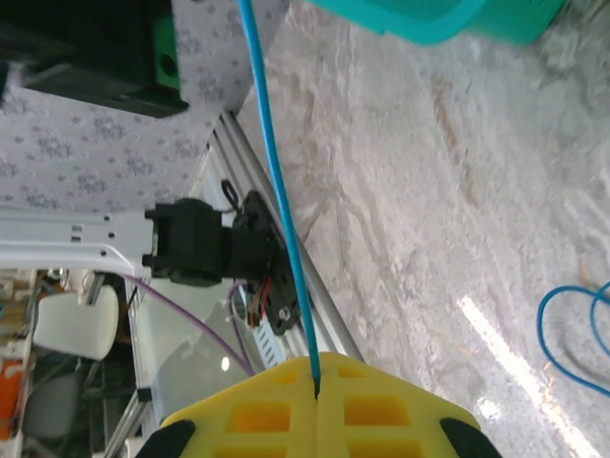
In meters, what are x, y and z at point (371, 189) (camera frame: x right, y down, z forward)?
(0.063, -0.037, 0.374)

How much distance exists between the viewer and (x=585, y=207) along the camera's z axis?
23.0 cm

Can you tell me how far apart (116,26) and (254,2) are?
586 mm

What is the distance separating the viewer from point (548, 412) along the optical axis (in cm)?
23.2

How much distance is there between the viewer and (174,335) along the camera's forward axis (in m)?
0.727

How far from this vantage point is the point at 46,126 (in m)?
0.595

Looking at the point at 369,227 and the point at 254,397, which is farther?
the point at 369,227

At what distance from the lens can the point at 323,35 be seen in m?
0.470

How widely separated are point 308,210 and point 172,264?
157mm

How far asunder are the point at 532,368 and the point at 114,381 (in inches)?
120.13

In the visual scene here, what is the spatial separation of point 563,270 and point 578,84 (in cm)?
11.6

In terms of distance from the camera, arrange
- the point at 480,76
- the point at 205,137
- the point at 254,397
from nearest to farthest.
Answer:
1. the point at 254,397
2. the point at 480,76
3. the point at 205,137

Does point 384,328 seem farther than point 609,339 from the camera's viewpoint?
Yes

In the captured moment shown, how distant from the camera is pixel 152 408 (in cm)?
77.2

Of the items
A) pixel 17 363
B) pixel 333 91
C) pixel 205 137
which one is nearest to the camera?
pixel 333 91

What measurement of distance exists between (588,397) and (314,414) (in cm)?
22.7

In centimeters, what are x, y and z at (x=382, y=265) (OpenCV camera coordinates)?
(6.9, 3.2, 35.2)

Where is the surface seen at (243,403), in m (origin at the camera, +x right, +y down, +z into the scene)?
(-0.011, 0.031, 0.071)

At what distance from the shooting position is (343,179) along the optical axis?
16.07 inches

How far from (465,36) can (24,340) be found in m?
3.310

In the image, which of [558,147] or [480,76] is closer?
[558,147]

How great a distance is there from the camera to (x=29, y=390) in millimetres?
2452

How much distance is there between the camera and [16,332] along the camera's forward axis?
2.912m
